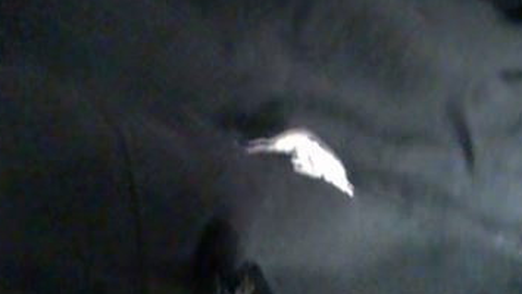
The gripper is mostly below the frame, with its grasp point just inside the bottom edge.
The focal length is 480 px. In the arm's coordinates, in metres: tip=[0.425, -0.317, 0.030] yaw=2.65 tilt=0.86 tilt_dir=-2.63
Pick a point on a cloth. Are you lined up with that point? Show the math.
Cloth: at (62, 22)
Spot straight below the gripper: (161, 275)
Gap right in the image ≈ -0.030 m
Gap up in the image ≈ 0.066 m
Image right, in the arm's axes = (cos(yaw), sin(yaw)) = (cos(2.65), sin(2.65)) = (-0.882, 0.472)
Image up, in the arm's axes = (-sin(yaw), cos(yaw)) = (-0.472, -0.882)
Move = gap right * image right + gap up * image up = -0.030 * (-0.882, 0.472) + 0.066 * (-0.472, -0.882) = (-0.005, -0.072) m
New position = tip + move = (0.425, -0.317) + (-0.005, -0.072) = (0.420, -0.389) m
Length of the move = sqrt((-0.005)^2 + (-0.072)^2) = 0.072 m
Lined up (within 0.02 m)? 0.072 >= 0.02, so no
